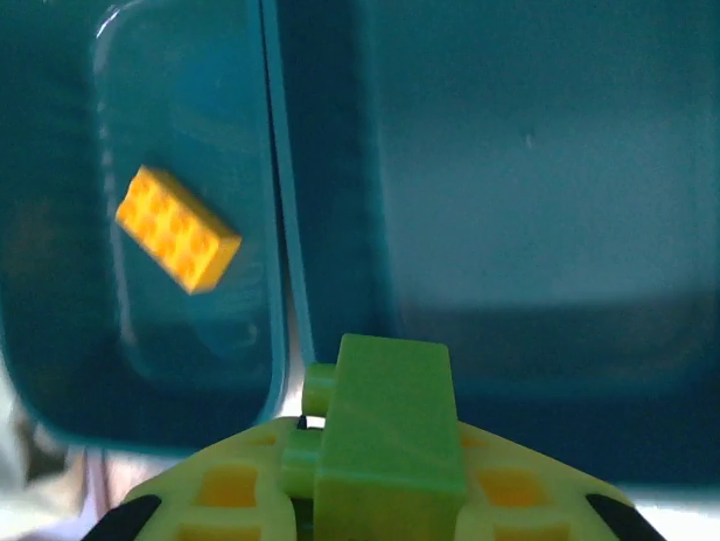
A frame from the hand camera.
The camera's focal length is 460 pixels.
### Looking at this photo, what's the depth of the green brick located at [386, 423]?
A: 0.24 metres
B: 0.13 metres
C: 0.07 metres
C

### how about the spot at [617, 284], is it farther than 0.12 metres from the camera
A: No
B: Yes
B

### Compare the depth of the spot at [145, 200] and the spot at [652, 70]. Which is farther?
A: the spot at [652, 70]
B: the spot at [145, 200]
B

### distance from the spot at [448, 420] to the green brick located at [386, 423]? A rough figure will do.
0.01 metres

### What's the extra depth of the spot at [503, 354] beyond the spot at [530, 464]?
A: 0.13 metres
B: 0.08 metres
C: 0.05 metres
A

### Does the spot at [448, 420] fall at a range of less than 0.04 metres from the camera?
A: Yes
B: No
B

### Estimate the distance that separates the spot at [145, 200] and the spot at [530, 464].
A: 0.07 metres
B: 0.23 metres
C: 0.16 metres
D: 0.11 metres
B

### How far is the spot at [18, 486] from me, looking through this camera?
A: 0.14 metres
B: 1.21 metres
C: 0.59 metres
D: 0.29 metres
D

